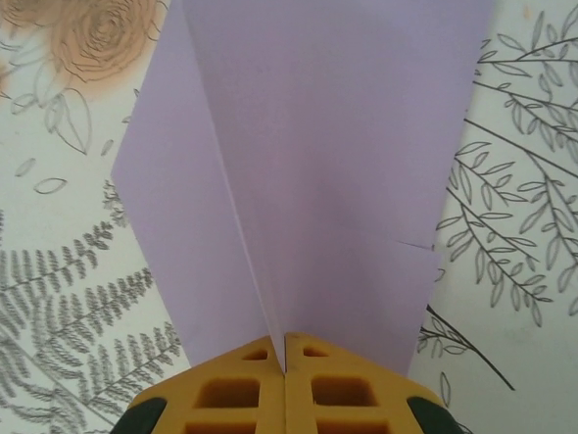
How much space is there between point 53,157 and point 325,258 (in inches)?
3.89

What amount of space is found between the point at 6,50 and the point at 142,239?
0.318 ft

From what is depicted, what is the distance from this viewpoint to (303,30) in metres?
0.110

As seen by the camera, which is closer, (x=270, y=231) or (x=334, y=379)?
(x=334, y=379)

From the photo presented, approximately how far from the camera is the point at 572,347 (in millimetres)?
84

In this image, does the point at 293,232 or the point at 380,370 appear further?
the point at 293,232

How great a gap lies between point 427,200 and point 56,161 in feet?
0.388

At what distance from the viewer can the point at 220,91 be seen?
0.115 meters

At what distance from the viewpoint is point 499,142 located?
3.68 inches

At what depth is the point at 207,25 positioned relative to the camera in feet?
0.394

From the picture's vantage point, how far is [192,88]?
11.8 centimetres

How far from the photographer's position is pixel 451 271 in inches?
3.64

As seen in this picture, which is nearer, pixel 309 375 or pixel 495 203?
pixel 309 375

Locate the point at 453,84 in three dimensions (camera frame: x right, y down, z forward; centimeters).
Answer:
(4.1, -3.3, 9.7)

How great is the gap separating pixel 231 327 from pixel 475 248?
6.5cm

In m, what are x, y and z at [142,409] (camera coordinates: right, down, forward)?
(-0.023, 0.031, 0.061)

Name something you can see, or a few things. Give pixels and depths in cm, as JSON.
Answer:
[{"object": "paper", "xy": [331, 156], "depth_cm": 10.3}]

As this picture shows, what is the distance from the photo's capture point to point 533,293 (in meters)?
0.087
